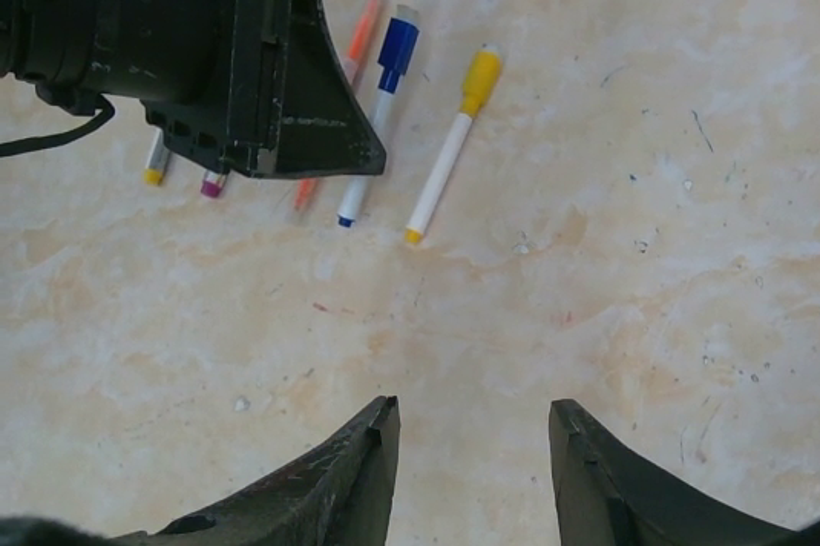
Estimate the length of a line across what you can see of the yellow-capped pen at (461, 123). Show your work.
Physical span ≈ 11.4 cm
Edge pixels: (409, 243), (495, 47)
Apparent span = √((495 − 409)² + (243 − 47)²) = 214 px
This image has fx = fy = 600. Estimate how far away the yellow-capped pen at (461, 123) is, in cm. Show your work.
Depth = focal length × physical span / apparent span = 600 × 11.4 / 214 = 32.0 cm
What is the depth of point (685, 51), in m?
0.29
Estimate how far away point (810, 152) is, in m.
0.27
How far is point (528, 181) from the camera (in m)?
0.30
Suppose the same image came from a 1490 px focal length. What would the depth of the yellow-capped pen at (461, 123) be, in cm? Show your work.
Depth = focal length × physical span / apparent span = 1490 × 11.4 / 214 = 79.4 cm
